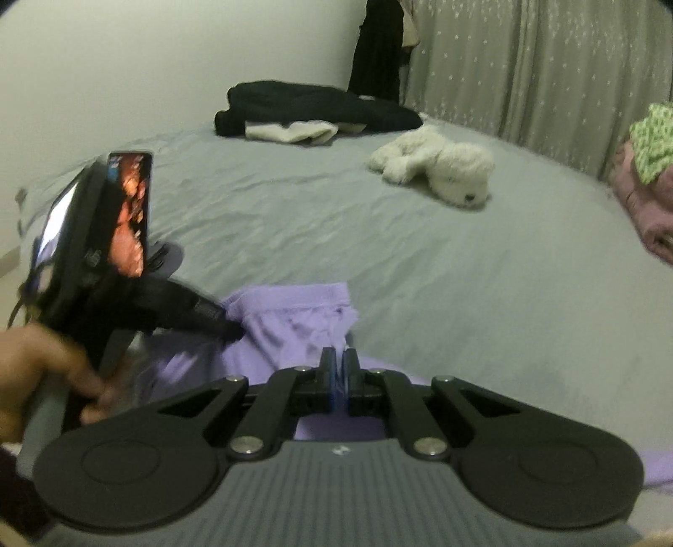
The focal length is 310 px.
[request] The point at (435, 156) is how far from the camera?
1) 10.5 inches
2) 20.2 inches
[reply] 2
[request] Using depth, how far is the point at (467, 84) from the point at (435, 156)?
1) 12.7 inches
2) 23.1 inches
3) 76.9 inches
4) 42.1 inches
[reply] 3
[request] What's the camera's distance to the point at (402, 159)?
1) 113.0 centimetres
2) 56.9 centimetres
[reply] 2
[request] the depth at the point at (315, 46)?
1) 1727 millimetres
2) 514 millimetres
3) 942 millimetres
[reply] 1
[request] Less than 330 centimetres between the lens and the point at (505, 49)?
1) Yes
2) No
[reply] 1
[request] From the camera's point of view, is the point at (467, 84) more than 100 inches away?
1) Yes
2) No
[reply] 2
